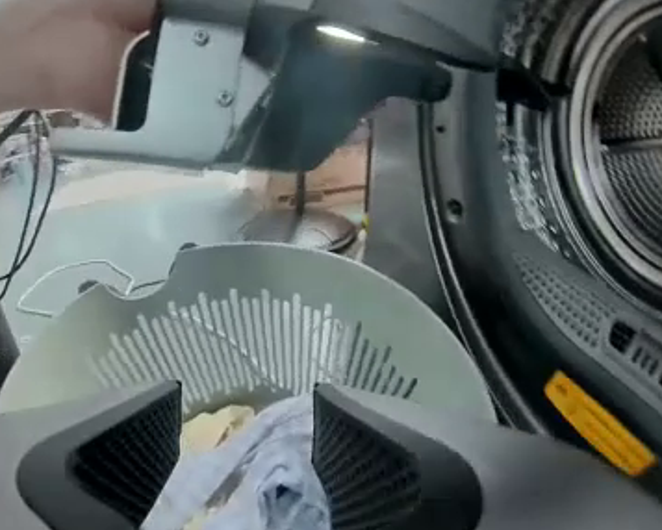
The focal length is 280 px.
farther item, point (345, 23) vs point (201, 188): Point (201, 188)
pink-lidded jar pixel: Not found
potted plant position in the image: Potted plant not found
